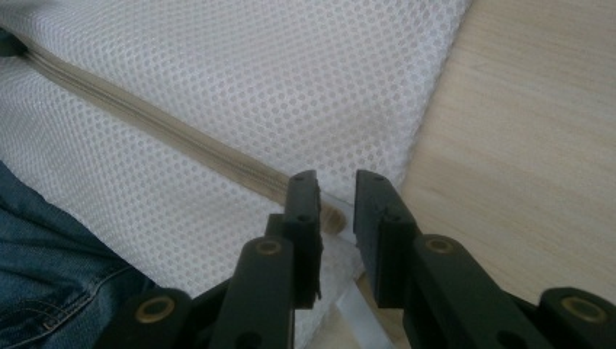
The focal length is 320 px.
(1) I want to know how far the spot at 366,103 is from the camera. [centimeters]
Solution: Around 11.6 cm.
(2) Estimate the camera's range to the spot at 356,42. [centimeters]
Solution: 13.0 cm.
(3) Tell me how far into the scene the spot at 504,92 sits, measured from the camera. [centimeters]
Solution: Depth: 11.8 cm.
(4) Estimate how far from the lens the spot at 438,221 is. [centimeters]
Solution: 12.3 cm from the camera.
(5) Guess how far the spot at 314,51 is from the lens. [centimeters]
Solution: Roughly 13.3 cm from the viewpoint.
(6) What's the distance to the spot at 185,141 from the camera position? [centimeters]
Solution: Somewhere near 13.8 cm.
